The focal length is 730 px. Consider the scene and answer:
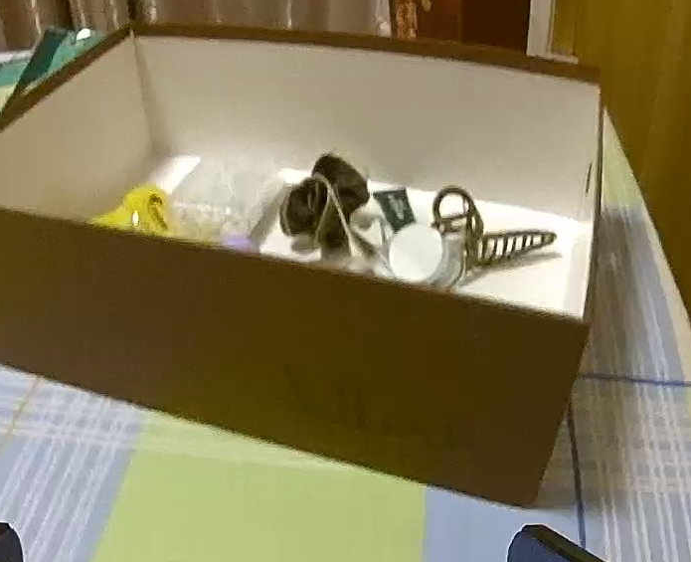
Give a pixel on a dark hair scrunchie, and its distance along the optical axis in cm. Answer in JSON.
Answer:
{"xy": [324, 197], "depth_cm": 45.5}

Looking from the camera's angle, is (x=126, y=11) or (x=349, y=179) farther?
(x=126, y=11)

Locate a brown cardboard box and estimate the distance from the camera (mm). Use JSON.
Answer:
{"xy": [268, 351], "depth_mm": 312}

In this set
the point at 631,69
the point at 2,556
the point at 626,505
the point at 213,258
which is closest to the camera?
the point at 2,556

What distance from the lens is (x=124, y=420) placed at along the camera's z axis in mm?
369

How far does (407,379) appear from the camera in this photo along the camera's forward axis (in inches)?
11.63

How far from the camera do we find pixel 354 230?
0.473m

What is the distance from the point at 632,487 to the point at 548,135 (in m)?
0.231

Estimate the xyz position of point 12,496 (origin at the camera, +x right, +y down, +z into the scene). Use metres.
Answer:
(-0.161, 0.104, 0.326)

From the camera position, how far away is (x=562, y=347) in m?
0.260

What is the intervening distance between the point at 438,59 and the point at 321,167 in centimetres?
10.3

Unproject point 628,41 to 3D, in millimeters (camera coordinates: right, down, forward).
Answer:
(299, -254, 715)

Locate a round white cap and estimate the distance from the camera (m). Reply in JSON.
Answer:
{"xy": [417, 256], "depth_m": 0.380}

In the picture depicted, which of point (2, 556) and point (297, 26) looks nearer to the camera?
point (2, 556)

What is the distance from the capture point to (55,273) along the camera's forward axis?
0.328 metres

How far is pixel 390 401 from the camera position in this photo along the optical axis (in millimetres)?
308

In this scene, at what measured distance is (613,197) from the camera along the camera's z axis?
528 millimetres

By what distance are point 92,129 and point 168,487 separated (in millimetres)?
274

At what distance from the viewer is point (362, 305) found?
0.279 m

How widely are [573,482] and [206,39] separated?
373mm
